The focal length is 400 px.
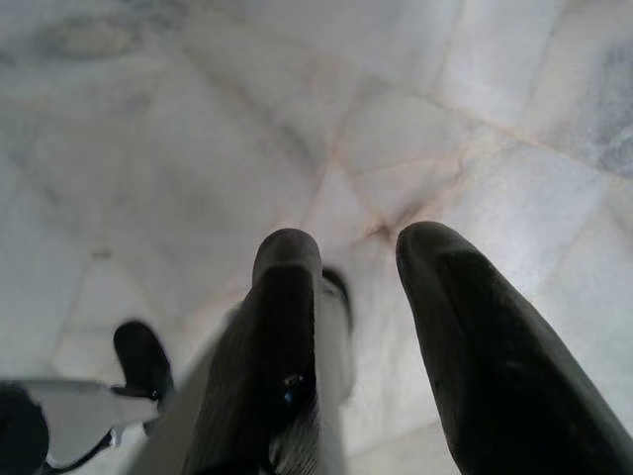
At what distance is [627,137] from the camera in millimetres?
629

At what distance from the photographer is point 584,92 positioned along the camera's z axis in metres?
0.630

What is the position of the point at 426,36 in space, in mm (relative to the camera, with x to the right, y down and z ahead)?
(176, -318, 634)

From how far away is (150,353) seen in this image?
0.642 meters

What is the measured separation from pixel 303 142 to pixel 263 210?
0.126 meters

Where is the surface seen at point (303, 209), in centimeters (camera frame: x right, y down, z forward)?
(-2.3, -4.0, 63.7)

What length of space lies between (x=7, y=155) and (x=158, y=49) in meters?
0.314

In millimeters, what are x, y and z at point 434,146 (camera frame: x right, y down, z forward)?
(187, -139, 631)

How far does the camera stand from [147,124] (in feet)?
2.133

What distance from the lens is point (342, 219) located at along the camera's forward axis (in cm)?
63.5

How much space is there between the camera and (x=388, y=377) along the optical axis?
64.5 cm

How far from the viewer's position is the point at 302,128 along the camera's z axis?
2.088 feet

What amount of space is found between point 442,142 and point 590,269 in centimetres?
31.3

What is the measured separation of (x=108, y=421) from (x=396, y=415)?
0.423m

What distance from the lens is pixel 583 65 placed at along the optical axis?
2.071ft

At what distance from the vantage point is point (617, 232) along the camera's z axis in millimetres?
628

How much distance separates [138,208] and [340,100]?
372mm

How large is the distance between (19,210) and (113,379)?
0.324 meters
